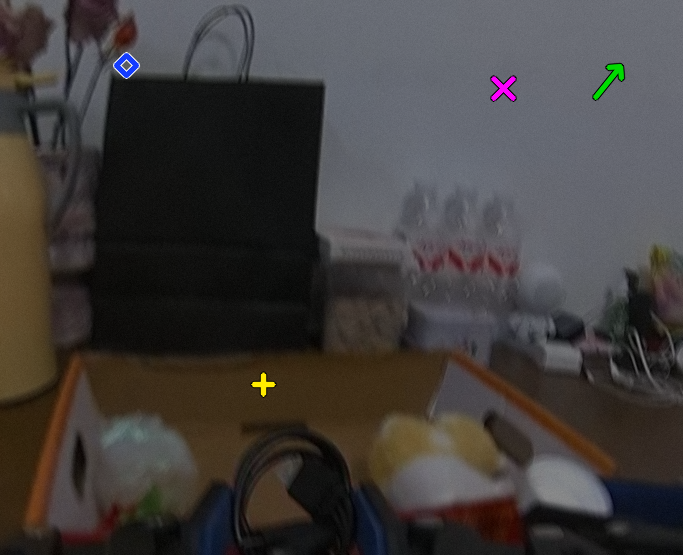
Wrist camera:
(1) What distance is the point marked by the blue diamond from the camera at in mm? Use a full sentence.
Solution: The point marked by the blue diamond sits 656mm from the camera.
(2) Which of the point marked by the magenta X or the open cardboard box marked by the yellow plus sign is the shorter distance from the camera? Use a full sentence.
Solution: Of the two, the point marked by the magenta X and the open cardboard box marked by the yellow plus sign, the one nearest the camera is the open cardboard box marked by the yellow plus sign.
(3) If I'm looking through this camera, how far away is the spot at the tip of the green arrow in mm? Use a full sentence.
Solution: From where the picture was taken, the spot at the tip of the green arrow is about 813mm away.
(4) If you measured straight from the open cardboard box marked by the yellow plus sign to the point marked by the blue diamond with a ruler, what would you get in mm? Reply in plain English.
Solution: Straight-line distance, the open cardboard box marked by the yellow plus sign to the point marked by the blue diamond: 483mm.
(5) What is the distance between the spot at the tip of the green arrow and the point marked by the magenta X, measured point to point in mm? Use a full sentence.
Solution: As the crow flies, the spot at the tip of the green arrow to the point marked by the magenta X is 251mm.
